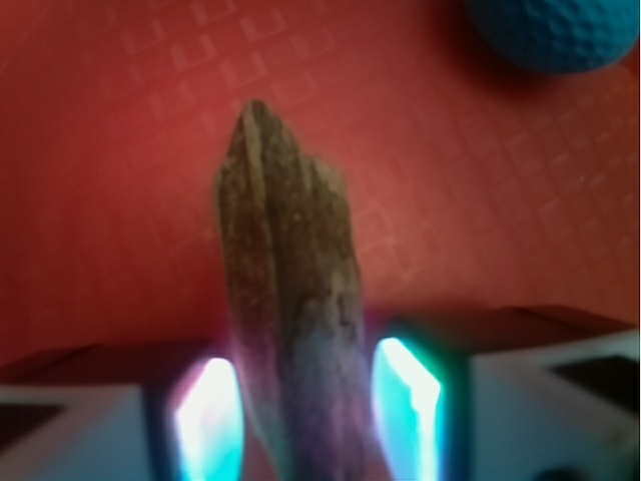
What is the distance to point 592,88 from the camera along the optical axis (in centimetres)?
7.3

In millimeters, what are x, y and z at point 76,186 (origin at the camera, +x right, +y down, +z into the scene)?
(-45, -12, 63)

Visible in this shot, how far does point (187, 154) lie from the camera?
0.213 feet

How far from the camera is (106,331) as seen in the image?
0.205ft

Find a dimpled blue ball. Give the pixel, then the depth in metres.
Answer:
(556,29), 0.052 metres

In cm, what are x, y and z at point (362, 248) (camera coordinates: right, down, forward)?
(1.2, 0.1, 6.7)

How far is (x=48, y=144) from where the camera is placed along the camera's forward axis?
0.205ft

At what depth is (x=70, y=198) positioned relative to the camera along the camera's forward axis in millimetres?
63

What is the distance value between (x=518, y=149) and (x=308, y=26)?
0.053 meters

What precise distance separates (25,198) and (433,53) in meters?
0.091

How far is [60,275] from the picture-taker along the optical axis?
0.062 m

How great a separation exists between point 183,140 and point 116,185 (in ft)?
0.052

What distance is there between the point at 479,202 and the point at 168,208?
6.4cm

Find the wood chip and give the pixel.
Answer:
[289,301]

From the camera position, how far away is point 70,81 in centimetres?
6.3

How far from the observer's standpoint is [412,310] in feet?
0.220
